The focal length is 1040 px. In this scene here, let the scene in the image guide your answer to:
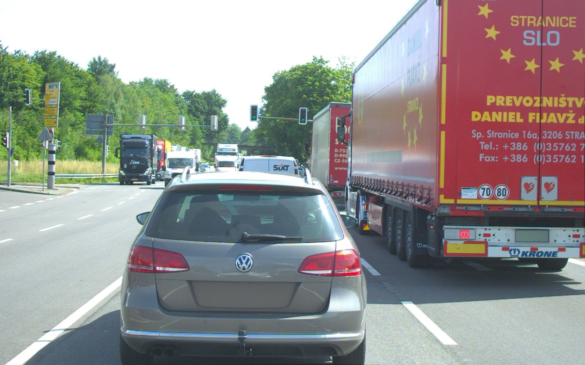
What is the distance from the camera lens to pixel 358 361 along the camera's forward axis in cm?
719

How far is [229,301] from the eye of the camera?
6.67 m

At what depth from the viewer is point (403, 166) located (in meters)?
17.5

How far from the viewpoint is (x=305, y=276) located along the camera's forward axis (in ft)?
21.8

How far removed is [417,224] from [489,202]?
10.7ft

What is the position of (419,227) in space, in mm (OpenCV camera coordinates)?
(1971, 747, 15952)

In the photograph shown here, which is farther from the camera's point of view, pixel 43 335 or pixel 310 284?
pixel 43 335

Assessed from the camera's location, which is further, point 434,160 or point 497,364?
point 434,160

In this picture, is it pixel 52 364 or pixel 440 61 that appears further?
pixel 440 61

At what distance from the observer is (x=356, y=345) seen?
6.65 meters

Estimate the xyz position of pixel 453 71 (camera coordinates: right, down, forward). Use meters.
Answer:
(2.01, -1.32, 12.92)

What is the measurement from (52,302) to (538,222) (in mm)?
8136

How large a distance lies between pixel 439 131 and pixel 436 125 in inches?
22.9

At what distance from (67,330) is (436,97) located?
21.2 feet

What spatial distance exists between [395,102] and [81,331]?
35.2 feet

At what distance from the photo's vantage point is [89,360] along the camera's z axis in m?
8.02

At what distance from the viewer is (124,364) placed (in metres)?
7.18

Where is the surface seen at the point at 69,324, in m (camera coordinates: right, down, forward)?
(-2.09, 1.36, 9.84)

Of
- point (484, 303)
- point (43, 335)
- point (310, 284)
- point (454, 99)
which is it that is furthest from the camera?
point (454, 99)

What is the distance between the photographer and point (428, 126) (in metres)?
14.8

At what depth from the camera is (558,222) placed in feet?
49.3

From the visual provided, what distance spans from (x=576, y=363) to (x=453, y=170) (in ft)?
16.2

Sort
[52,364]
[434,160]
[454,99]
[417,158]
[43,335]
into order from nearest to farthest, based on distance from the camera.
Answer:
1. [52,364]
2. [43,335]
3. [454,99]
4. [434,160]
5. [417,158]
